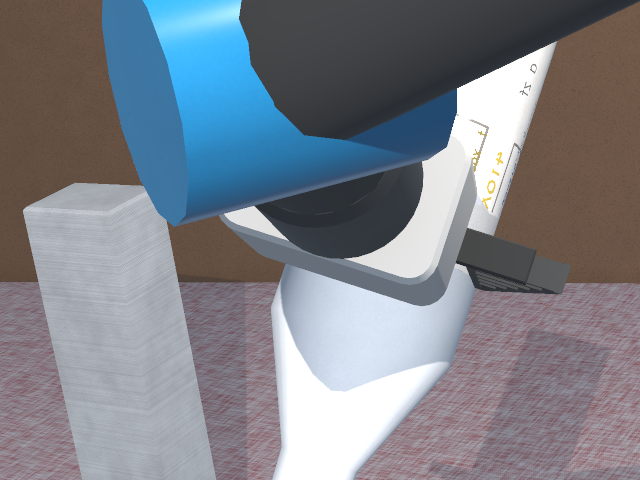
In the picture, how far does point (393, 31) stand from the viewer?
0.302 metres

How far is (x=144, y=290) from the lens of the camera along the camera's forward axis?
2.115 m

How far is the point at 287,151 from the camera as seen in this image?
34.4cm

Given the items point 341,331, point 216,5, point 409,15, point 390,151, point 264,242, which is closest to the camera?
point 409,15

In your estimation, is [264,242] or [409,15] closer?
[409,15]

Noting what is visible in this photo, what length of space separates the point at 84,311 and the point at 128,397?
126 mm

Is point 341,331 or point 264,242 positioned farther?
point 341,331

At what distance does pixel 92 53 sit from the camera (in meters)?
3.791

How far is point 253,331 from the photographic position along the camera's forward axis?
3551mm

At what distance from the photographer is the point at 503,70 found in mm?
639

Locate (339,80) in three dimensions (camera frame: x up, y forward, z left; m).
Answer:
(0.031, 0.321, -0.004)

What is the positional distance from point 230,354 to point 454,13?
3.176 m

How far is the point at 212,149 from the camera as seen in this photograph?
33.6 cm

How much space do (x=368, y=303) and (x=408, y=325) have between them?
0.018 m

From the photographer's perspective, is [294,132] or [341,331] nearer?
[294,132]

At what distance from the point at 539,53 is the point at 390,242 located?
7.28 inches

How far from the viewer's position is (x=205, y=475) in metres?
2.244

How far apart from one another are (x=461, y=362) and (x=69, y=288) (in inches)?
49.53

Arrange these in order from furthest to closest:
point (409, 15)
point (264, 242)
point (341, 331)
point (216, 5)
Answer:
point (341, 331)
point (264, 242)
point (216, 5)
point (409, 15)

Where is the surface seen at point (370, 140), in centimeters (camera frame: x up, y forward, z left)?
(2.1, 35.2, -1.1)

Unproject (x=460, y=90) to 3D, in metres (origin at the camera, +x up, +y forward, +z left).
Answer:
(0.058, 0.633, -0.054)

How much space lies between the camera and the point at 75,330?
2156 mm
